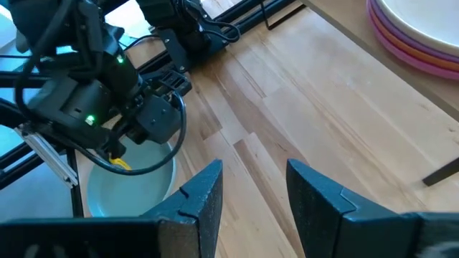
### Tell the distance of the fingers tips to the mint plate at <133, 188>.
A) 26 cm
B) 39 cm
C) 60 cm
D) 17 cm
B) 39 cm

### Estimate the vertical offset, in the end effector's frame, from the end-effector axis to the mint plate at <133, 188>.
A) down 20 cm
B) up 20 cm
A) down 20 cm

